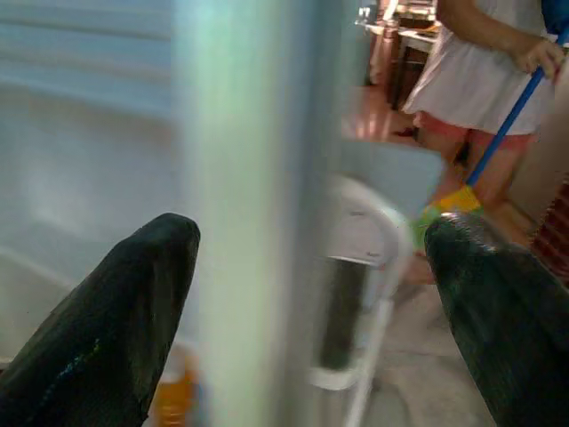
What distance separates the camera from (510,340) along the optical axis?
0.07 meters

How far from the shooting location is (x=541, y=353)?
0.06 meters

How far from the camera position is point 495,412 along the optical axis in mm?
77

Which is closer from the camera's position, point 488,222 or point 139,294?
point 139,294

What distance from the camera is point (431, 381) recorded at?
2.884 ft

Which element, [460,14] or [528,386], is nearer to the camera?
[528,386]

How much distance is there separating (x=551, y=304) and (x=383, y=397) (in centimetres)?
92.6

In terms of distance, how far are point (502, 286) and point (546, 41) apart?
1117mm

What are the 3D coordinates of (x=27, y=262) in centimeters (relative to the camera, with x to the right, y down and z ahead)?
(-27.6, 5.7, 38.8)

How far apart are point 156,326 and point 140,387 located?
1.1cm

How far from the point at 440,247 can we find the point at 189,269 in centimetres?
6.6

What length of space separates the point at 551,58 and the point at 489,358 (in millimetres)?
1125

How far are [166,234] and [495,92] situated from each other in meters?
1.19

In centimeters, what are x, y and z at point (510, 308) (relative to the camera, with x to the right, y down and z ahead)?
(4.2, 1.8, 6.7)

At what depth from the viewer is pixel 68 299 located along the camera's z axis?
0.07 meters

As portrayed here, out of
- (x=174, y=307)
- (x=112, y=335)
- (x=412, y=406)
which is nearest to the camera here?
(x=112, y=335)

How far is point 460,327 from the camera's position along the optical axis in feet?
0.28

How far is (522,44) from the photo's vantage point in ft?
3.02

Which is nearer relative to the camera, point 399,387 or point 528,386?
point 528,386

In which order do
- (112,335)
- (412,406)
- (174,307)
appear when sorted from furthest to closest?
(412,406) → (174,307) → (112,335)

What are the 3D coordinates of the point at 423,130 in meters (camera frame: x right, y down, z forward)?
(0.452, -0.259, 1.175)

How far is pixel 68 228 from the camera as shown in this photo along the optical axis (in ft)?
1.41

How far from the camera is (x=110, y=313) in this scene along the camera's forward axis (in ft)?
0.20
